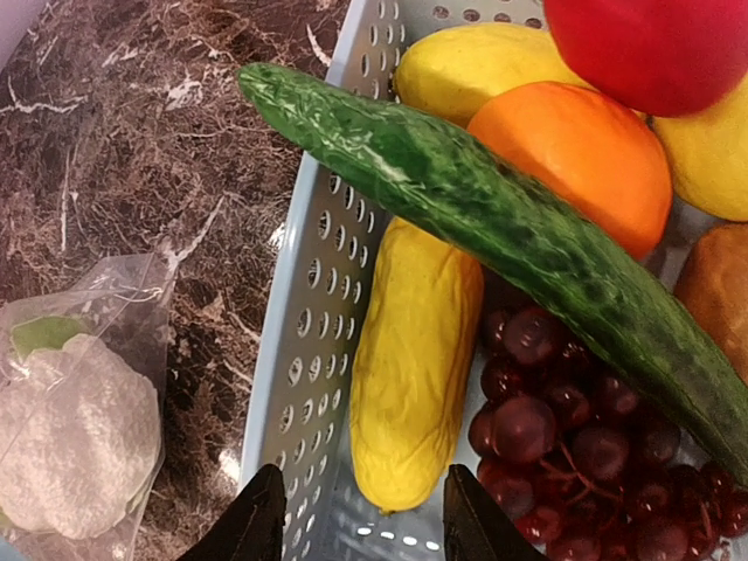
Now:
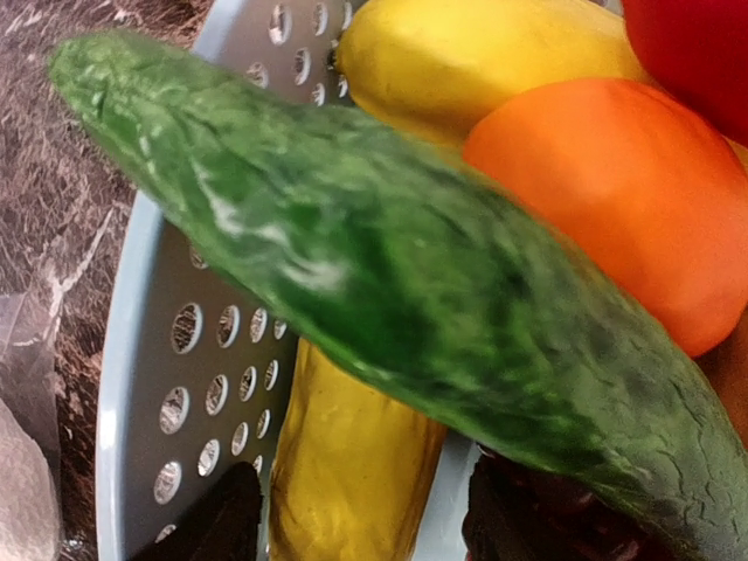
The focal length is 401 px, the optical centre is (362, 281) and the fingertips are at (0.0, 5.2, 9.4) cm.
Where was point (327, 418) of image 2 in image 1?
[396, 296]
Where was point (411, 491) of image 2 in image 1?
[454, 352]
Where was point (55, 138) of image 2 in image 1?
[167, 147]
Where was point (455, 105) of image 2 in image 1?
[469, 112]
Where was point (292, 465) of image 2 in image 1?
[372, 342]
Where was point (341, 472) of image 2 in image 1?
[405, 330]
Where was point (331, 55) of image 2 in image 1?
[390, 82]
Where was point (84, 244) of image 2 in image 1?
[199, 224]
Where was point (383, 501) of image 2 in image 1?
[434, 354]
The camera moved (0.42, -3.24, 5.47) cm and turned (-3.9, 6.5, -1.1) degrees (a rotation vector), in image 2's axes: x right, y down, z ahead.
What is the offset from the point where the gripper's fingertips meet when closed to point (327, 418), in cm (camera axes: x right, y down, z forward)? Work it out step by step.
In image 1: (396, 296)
Lens distortion: small
With the camera's turn undone = (396, 296) rotated by (3.9, -6.5, 1.1) degrees = (350, 269)
Shift in y = 269 - 418 = -149 px
Pixels from centre = 269 - 281 = -12 px
Depth = (focal length * move down - pixels from centre * move ahead) / shift = (401 * (-3.24) - (-12) * 5.47) / (-149) = (-1299.24 - (-65.64)) / (-149) = -1233.6 / (-149) = 8.3 cm
Right of the camera ~ -0.8 cm
Down from the camera ~ 3.0 cm
Offset = (right, down, depth) - fingertips = (-0.8, 3.0, 8.3) - (0.0, 5.2, 9.4) = (-0.8, -2.2, -1.1) cm
Between the fingers? no
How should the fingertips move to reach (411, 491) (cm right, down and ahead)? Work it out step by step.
In image 1: (454, 352)
Lens distortion: too large to triangulate
Depth by eye ~ 8.2 cm
Right of the camera ~ 1.1 cm
Down from the camera ~ 4.8 cm
Offset = (right, down, depth) - fingertips = (1.1, 4.8, 8.2) - (0.0, 5.2, 9.4) = (1.1, -0.4, -1.2) cm
Between the fingers? yes
